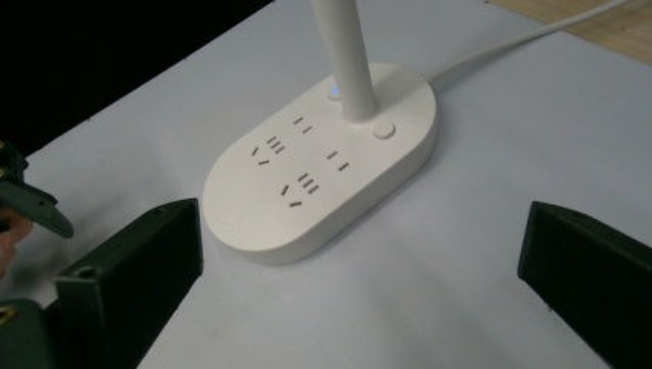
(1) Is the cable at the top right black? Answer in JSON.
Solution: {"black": false, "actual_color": "white"}
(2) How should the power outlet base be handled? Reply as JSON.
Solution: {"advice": "Grip it by its outer sides or the upright pole, keep metal out of the socket slots, and avoid pulling on the cable."}
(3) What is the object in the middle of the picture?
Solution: It is a white oval base with power sockets and an upright pole.
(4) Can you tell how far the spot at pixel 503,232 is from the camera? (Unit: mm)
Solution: 197 mm or so.
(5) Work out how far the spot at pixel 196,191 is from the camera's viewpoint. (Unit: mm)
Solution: Estimated at 279 mm.
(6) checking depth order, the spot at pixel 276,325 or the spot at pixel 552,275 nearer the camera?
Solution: The spot at pixel 552,275 sits closer.
